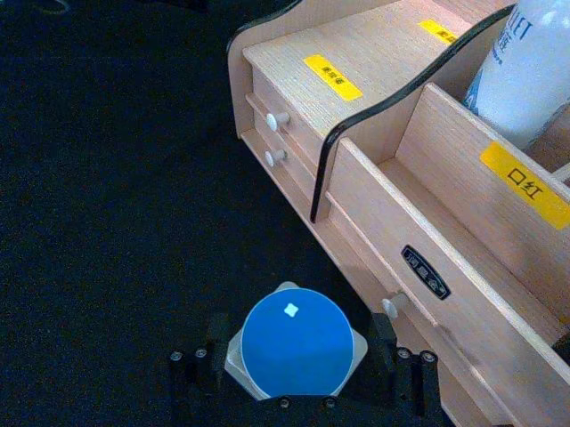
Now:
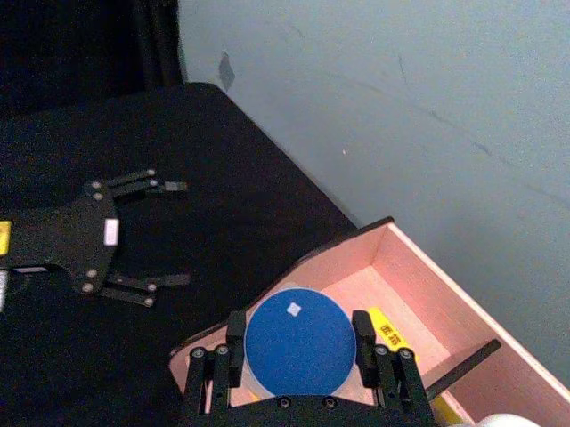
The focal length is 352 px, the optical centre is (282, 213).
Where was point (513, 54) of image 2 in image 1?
out of view
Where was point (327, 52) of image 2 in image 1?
out of view
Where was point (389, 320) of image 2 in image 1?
[445, 28]
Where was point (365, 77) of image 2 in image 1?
out of view
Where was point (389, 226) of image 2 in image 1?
out of view
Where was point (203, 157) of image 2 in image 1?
out of view
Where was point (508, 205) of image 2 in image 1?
out of view
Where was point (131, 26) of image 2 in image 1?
out of view
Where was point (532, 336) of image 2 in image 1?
out of view
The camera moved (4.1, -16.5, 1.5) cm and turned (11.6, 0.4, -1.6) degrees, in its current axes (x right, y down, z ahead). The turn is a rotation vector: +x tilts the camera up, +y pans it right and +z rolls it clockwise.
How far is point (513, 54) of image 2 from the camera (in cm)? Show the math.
Same point in image 1: out of view, so can't triangulate
Depth by eye ≈ 23.7 cm
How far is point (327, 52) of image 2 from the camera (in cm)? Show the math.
Same point in image 1: out of view, so can't triangulate
Depth by eye ≈ 39.9 cm
